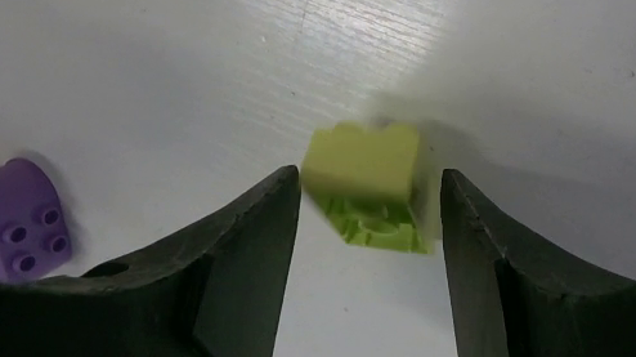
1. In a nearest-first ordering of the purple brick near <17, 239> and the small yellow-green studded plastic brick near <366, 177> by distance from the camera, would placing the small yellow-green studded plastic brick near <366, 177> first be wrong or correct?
Correct.
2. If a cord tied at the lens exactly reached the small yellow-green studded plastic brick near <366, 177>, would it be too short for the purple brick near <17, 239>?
Yes.
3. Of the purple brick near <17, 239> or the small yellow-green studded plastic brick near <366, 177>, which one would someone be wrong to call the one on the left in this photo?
The small yellow-green studded plastic brick.
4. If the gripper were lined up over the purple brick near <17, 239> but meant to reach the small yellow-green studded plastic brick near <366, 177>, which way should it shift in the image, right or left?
Right.
